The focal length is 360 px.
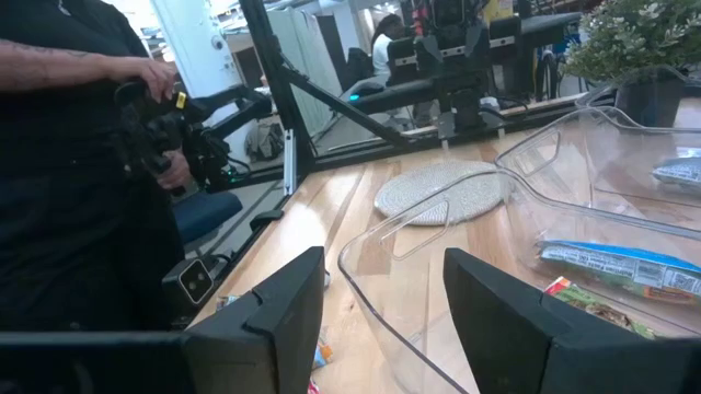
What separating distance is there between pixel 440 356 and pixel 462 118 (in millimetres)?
529

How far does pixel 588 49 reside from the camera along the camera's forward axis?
1.639ft

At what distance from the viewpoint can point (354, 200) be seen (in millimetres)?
605

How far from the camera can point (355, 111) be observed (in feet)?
2.437

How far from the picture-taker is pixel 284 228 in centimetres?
58.7

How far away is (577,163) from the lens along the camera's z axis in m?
0.420

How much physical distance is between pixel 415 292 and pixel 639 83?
414 mm

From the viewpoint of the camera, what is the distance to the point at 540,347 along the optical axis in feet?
0.201

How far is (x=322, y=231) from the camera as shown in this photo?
535mm

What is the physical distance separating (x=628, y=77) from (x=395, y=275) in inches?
16.21

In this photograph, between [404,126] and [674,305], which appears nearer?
[674,305]

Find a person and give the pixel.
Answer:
(66, 164)

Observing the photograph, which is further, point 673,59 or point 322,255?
point 673,59

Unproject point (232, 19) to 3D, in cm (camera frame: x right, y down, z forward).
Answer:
(-146.1, -221.9, 435.7)

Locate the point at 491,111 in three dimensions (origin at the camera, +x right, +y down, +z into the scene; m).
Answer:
(0.278, -0.175, 0.706)

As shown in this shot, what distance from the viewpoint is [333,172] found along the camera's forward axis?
78.6 cm

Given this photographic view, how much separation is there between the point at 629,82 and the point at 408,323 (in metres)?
0.441

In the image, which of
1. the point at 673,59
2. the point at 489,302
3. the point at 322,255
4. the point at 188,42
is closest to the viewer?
the point at 489,302
